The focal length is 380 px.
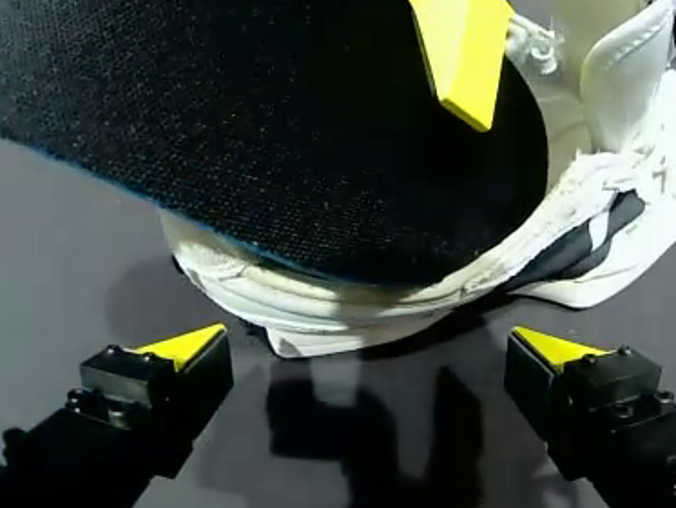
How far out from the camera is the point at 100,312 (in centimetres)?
20.5

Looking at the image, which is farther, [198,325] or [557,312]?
[198,325]

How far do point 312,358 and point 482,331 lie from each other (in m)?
0.09

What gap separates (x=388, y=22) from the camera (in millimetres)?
78

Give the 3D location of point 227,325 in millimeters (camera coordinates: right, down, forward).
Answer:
(-58, 38, 194)

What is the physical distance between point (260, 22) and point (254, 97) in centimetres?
1.5

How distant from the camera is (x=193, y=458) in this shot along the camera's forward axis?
0.570ft

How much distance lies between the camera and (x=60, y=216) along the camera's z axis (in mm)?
232

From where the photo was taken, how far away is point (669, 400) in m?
0.06

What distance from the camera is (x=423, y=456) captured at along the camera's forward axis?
0.16 meters

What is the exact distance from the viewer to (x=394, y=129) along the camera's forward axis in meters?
0.08

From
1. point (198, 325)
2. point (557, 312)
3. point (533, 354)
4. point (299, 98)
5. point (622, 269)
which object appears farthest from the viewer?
point (198, 325)

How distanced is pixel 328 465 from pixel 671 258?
227 millimetres

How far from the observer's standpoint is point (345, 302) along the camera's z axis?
10.9 cm

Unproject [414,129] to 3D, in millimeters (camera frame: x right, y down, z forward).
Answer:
(17, -28, 82)

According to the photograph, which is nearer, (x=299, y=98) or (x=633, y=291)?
(x=299, y=98)
